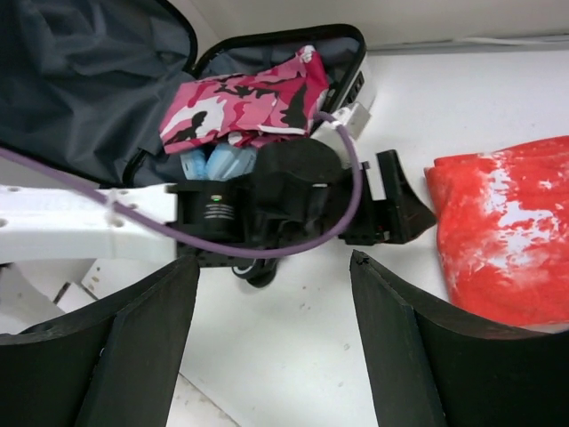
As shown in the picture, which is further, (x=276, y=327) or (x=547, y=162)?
(x=276, y=327)

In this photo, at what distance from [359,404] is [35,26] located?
81.7 cm

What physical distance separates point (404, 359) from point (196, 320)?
561mm

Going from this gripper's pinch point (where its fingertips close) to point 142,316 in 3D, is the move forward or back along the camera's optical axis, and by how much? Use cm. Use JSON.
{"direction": "back", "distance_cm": 5.6}

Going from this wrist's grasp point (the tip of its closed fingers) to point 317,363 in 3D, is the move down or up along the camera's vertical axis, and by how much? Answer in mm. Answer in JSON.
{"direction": "down", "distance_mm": 178}

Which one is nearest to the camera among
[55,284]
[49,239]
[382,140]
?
[49,239]

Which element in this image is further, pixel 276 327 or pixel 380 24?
pixel 380 24

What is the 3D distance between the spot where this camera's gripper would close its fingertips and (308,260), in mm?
407

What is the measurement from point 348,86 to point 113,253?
427 millimetres

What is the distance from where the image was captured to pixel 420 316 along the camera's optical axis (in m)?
0.08

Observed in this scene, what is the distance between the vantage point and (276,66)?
72.4cm

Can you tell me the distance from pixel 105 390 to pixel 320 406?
42.6 centimetres

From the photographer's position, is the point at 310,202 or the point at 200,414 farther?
the point at 200,414

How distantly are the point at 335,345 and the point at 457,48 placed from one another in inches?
21.89

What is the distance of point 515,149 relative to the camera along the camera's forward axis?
1.452ft

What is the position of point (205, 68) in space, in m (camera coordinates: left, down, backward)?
(0.185, -0.338, -0.804)

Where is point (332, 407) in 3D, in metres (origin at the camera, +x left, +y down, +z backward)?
(-0.057, 0.238, -0.433)

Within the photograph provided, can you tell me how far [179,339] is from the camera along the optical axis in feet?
0.40

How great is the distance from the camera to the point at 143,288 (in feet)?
0.34

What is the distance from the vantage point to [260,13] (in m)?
0.81

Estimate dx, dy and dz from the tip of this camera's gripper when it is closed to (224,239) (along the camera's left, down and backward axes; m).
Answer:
(0.049, 0.002, -0.161)

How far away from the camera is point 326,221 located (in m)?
0.35

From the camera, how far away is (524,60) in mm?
549

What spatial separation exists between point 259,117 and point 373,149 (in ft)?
0.66

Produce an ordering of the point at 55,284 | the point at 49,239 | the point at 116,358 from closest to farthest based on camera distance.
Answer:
the point at 116,358 < the point at 49,239 < the point at 55,284

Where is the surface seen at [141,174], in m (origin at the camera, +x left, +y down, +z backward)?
(0.299, -0.086, -0.726)

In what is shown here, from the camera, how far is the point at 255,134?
1.911ft
